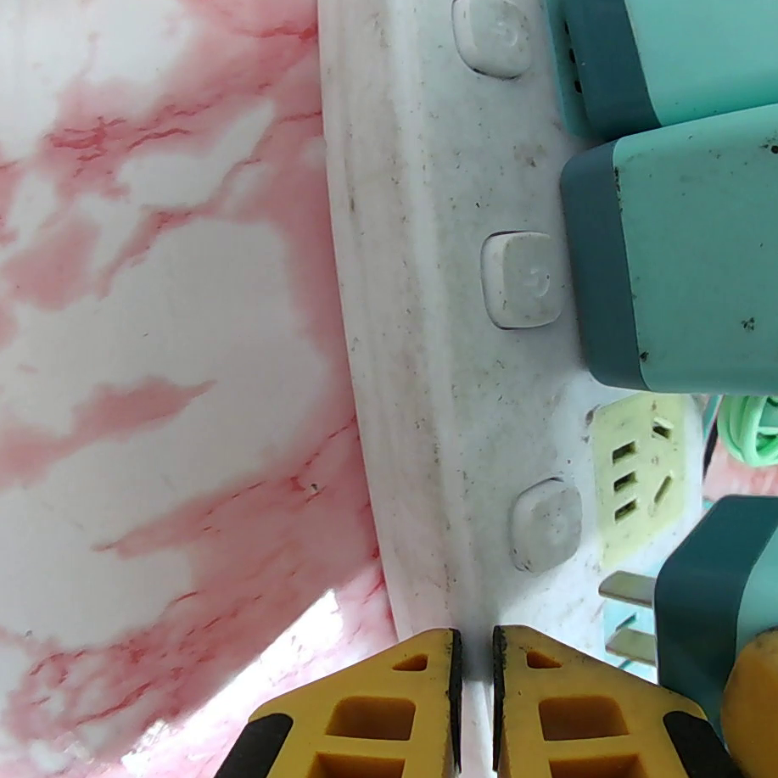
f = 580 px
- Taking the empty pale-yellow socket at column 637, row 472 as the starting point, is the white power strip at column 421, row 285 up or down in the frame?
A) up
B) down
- A
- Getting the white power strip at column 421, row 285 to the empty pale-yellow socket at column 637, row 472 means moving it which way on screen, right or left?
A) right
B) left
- A
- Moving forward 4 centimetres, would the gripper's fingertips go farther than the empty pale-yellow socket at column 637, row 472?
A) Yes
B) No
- A
